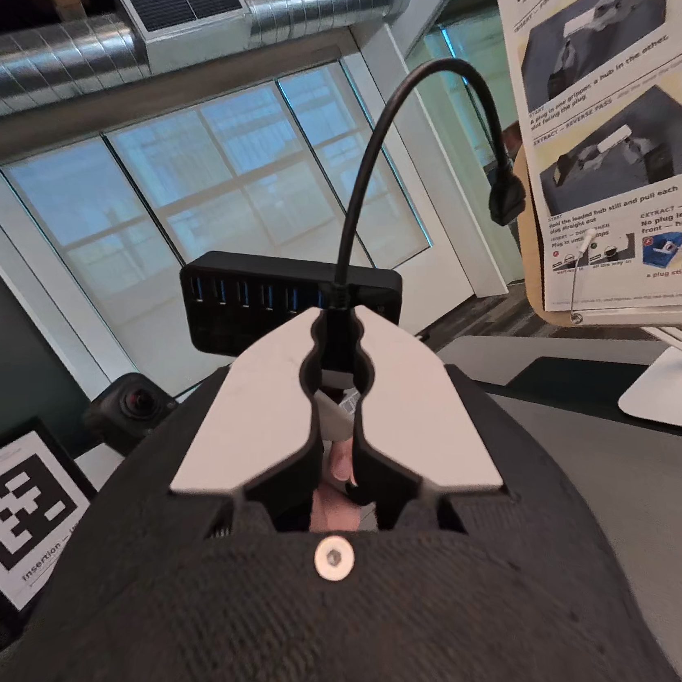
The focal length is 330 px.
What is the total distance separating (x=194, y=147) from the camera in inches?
106.62

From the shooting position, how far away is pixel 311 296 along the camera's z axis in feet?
0.494

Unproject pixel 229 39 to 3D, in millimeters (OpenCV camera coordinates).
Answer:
(-725, -1968, 2056)

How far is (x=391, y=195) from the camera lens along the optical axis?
3.359 meters

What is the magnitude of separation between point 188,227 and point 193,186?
35.3cm

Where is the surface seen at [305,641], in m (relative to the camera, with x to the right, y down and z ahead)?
(-0.004, 0.038, 0.044)

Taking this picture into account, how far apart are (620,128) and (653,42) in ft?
0.200

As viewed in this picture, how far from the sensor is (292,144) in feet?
9.865

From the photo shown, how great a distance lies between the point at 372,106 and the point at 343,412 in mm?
3842

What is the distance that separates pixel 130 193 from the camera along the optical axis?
2.557 m

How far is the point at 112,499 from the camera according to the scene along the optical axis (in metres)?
0.063

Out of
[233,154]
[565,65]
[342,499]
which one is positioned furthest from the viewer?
[233,154]

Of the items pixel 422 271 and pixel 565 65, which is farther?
pixel 422 271

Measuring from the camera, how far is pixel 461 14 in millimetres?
3529

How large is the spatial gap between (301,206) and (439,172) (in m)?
1.391

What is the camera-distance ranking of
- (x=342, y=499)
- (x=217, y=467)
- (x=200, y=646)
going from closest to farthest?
(x=200, y=646) < (x=217, y=467) < (x=342, y=499)

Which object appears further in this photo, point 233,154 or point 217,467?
point 233,154

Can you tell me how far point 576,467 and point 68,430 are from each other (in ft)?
4.819

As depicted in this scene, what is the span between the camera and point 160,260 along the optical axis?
8.694 feet

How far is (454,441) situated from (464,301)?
395.6cm

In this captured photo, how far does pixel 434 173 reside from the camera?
320.3 centimetres

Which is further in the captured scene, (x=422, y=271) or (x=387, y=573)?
(x=422, y=271)

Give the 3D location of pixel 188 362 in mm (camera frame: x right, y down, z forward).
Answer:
(-1259, 160, 2724)
